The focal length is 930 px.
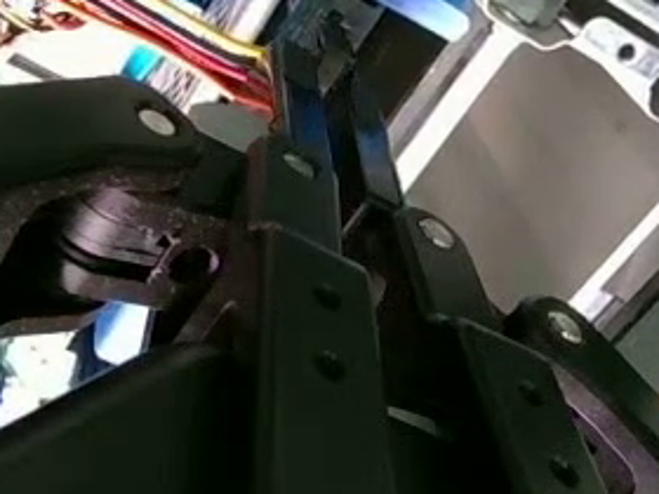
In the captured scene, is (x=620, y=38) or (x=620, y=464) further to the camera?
(x=620, y=38)

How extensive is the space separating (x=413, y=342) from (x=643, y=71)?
3.22 inches

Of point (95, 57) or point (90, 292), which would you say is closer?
point (90, 292)

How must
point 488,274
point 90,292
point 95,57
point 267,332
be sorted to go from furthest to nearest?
point 95,57, point 488,274, point 90,292, point 267,332

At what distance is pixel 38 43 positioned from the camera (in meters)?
0.298

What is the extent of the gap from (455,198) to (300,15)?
13.8 centimetres

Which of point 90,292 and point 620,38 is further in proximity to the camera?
point 620,38

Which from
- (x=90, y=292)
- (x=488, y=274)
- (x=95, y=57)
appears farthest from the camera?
(x=95, y=57)

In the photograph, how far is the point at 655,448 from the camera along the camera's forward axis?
0.112 m

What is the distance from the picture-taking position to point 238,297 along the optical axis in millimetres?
94

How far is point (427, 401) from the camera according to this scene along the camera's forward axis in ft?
0.346

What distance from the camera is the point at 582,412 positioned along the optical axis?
117 mm

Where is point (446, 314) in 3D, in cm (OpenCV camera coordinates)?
(1.4, 0.8, 11.3)

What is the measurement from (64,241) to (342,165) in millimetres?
46

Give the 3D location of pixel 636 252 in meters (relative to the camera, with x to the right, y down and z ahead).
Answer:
(0.055, 0.001, 0.175)

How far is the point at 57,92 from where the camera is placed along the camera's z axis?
10.4 centimetres

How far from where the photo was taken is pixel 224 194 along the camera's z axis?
0.116m

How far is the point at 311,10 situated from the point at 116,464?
105 mm

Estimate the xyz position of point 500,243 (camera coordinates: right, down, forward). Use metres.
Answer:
(0.045, -0.001, 0.256)

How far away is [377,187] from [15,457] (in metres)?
0.074

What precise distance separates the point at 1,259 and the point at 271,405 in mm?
38

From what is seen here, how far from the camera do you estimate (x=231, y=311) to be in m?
0.095

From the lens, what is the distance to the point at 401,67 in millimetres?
166
